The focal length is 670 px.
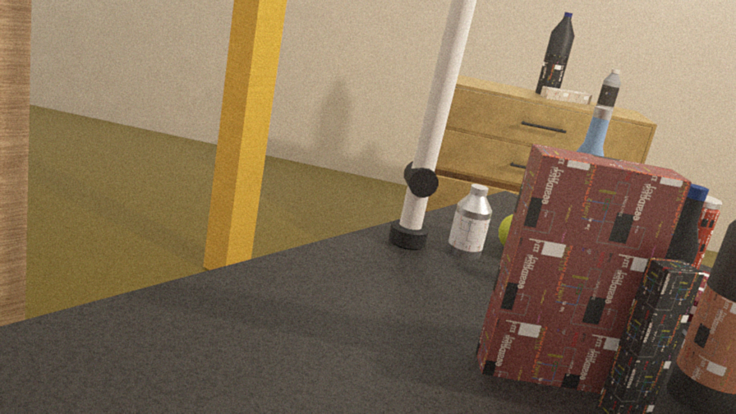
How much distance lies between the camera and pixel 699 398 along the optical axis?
2.764 feet

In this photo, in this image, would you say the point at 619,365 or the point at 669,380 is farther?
the point at 669,380

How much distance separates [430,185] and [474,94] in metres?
1.334

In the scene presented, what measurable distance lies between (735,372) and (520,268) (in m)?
0.299

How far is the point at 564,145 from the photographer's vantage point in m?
2.420

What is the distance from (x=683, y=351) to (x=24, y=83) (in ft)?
4.235

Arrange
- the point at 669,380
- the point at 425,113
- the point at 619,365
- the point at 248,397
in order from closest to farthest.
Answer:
the point at 248,397
the point at 619,365
the point at 669,380
the point at 425,113

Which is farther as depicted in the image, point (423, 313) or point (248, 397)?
point (423, 313)

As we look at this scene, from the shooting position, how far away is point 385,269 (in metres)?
1.086

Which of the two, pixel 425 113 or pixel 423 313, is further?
pixel 425 113

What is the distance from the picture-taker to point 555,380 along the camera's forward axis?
842 millimetres

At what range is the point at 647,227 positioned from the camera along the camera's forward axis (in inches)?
30.51

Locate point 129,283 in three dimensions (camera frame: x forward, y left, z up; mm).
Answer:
(2223, 789, -254)

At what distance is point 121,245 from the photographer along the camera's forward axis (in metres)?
2.482

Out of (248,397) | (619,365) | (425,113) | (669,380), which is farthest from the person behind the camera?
(425,113)

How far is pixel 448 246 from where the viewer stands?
121.3 centimetres

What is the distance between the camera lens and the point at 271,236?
2.821m

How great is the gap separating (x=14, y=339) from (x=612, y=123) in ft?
6.924

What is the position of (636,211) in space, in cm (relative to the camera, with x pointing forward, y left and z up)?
(76.8, -30.6, -0.5)

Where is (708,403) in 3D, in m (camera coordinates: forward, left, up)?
(0.838, -0.424, -0.245)

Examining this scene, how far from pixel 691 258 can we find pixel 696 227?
48 millimetres

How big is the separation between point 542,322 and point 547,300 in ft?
0.099

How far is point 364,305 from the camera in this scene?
3.132 ft
